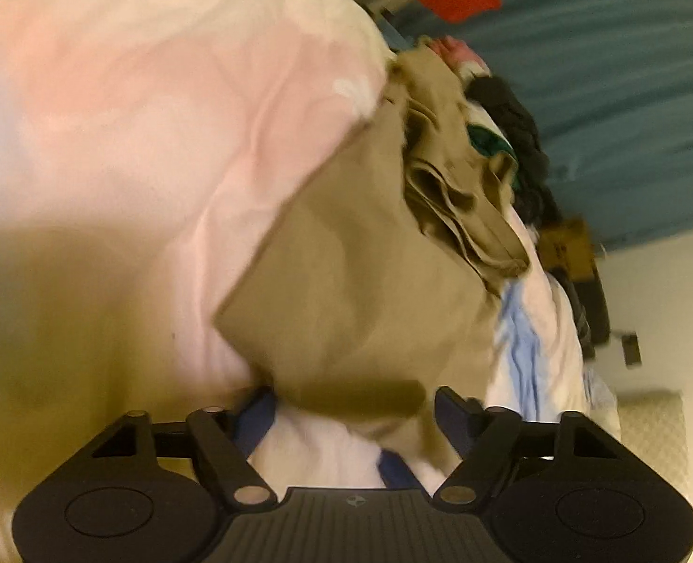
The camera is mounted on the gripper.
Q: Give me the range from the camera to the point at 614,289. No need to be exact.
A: 140 centimetres
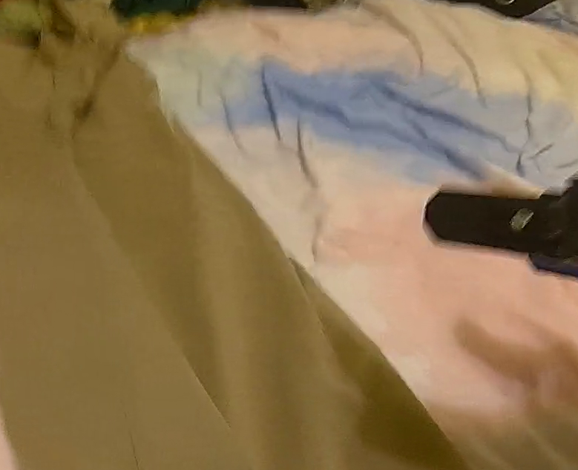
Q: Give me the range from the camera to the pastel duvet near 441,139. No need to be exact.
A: 45 centimetres
